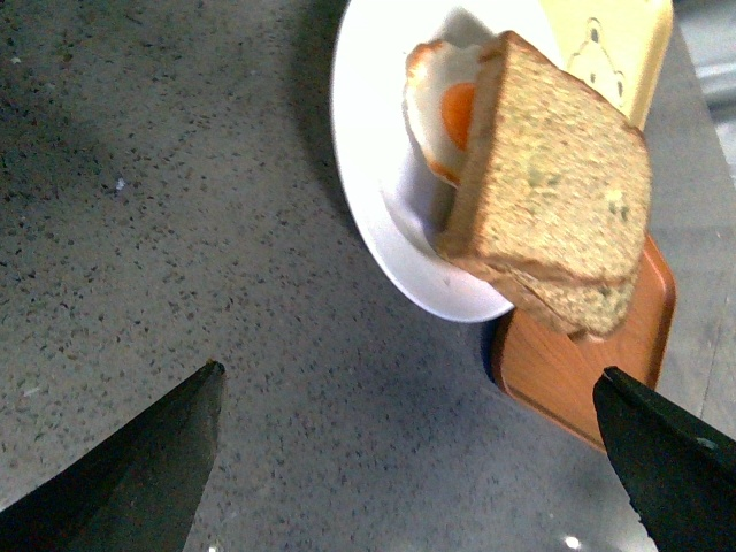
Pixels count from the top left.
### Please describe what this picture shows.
The picture shows a white plate holding slices of bread and a fried egg on a speckled dark grey surface, with a yellow item bearing a bear drawing and a flat brown item nearby, and two dark gripper fingers at the lower edge.

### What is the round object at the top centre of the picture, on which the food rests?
A white plate

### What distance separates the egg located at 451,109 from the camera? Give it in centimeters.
The egg located at 451,109 appears at a camera distance of 24.4 centimeters.

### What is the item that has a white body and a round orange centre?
A fried egg

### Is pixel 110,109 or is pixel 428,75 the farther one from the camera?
Of the pair pixel 110,109 and pixel 428,75, the one farther out is pixel 428,75.

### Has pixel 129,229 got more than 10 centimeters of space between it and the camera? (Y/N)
Y

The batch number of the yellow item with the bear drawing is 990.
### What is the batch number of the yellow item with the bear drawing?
The batch number of the yellow item with the bear drawing is 990.

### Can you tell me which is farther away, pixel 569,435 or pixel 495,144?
In this photo, of pixel 569,435 and pixel 495,144, the more distant one is pixel 569,435.

